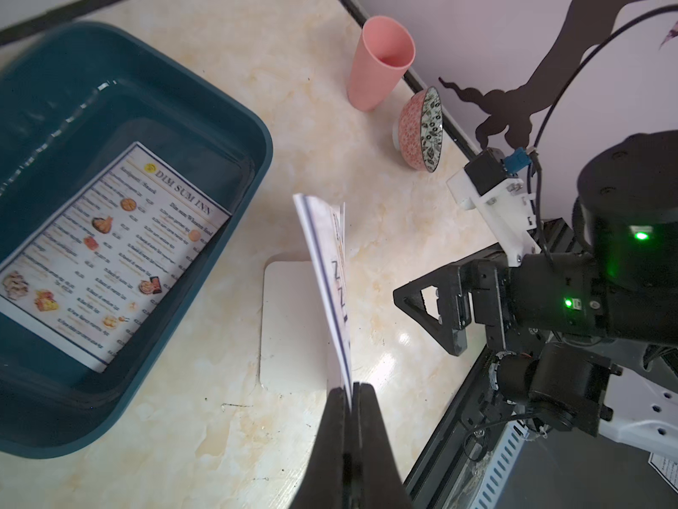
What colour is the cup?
The cup is pink.

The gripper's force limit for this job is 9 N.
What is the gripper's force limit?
9 N

what depth is the dark blue tub seen at (x=46, y=418) at
(Unit: mm) No need to be exact.
274 mm

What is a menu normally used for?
Choosing food to order

How far off is pixel (x=293, y=485) from whoever took this picture (mm)? No need to be exact.
345 mm

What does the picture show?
A robot gripper holds a folded paper above a marbled tabletop, with a tub containing a menu, a cup, a tipped bowl and another robot arm nearby.

Depth to pixel (x=292, y=290), please. (Unit: mm) No need to be exact.
378 mm

